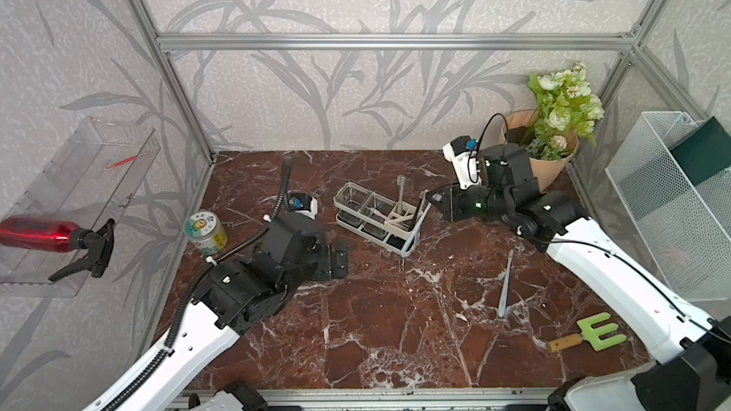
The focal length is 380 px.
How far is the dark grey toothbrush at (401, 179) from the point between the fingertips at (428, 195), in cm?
16.2
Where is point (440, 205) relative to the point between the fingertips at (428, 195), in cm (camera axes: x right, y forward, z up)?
1.7, -3.9, -1.9
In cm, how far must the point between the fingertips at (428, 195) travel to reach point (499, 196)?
17.5
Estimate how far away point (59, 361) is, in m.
0.70
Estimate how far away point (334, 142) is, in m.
1.25
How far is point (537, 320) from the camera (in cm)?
89.4
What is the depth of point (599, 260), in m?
0.48
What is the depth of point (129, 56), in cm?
89.1
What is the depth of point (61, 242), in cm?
56.8
